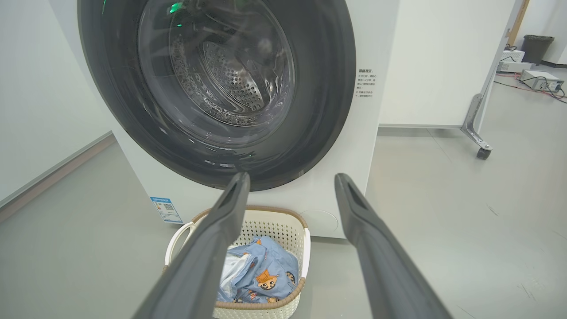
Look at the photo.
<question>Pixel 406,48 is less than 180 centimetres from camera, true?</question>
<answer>Yes</answer>
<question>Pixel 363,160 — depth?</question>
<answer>42.8 centimetres</answer>
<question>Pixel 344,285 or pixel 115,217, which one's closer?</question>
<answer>Pixel 344,285</answer>
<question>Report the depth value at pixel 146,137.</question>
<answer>41.5 centimetres</answer>
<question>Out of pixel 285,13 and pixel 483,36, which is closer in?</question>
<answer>Pixel 285,13</answer>
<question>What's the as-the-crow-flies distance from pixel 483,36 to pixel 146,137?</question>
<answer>115.5 centimetres</answer>
